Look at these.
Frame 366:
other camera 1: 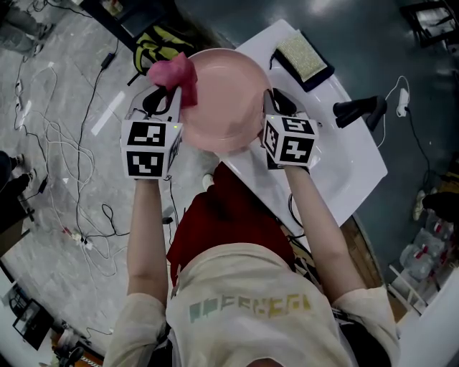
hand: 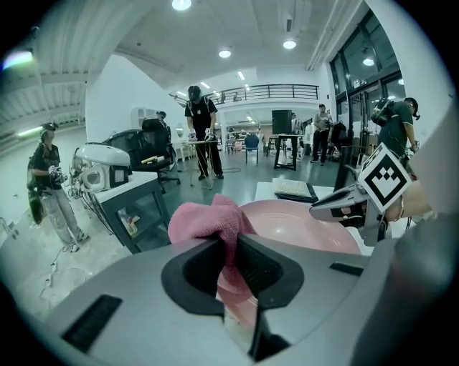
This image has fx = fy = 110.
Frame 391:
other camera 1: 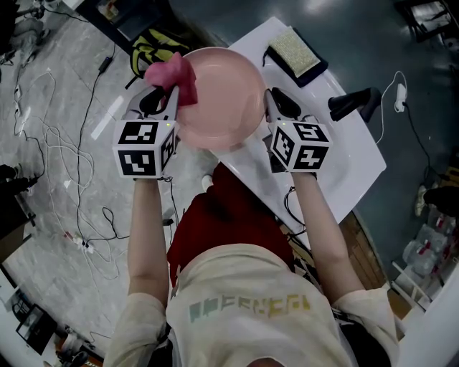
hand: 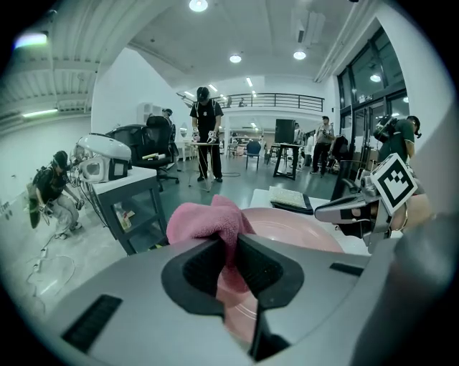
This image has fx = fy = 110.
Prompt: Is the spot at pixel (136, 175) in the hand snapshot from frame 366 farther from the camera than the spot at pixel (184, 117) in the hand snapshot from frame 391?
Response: No

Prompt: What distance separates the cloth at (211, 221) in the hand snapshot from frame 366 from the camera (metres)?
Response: About 0.10 m

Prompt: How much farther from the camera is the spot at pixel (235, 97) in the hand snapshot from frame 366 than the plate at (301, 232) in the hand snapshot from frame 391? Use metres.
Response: 4.74 m

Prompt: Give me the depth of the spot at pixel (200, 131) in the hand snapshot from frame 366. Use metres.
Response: About 1.60 m

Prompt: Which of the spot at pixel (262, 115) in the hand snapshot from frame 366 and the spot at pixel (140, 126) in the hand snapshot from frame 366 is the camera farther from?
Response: The spot at pixel (262, 115) in the hand snapshot from frame 366

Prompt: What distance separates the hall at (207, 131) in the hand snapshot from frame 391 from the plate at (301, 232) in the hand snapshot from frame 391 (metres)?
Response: About 1.74 m

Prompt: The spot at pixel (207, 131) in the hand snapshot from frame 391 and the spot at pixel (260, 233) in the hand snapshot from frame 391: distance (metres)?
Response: About 1.70 m

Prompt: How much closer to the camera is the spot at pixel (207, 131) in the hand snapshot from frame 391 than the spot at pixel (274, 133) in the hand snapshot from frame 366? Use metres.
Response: 0.40 m

